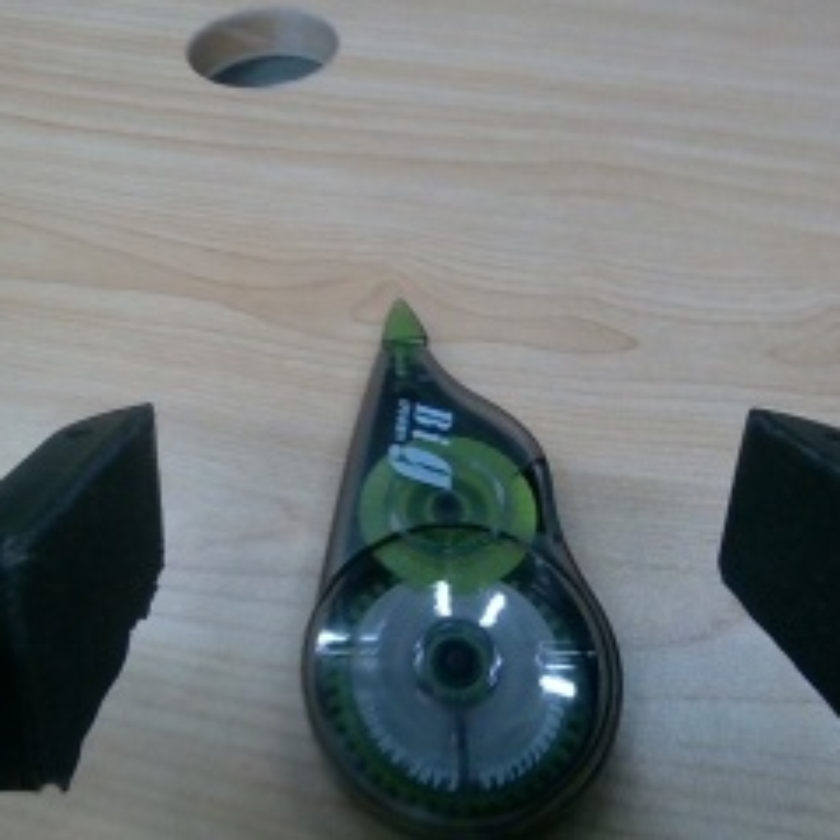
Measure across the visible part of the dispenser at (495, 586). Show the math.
Physical size: about 4.7 cm
Edge pixels: (325, 547), (601, 611)
Size in the image = sqrt((601 - 325)^2 + (611 - 547)^2) = 283 px
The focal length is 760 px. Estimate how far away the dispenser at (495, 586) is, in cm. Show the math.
Depth = focal length * physical size / size in the image = 760 * 4.7 / 283 = 12.6 cm
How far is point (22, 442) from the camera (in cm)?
16.1
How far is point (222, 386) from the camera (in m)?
0.168
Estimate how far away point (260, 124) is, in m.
0.224
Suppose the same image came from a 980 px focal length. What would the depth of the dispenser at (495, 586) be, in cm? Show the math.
Depth = focal length * physical size / size in the image = 980 * 4.7 / 283 = 16.3 cm
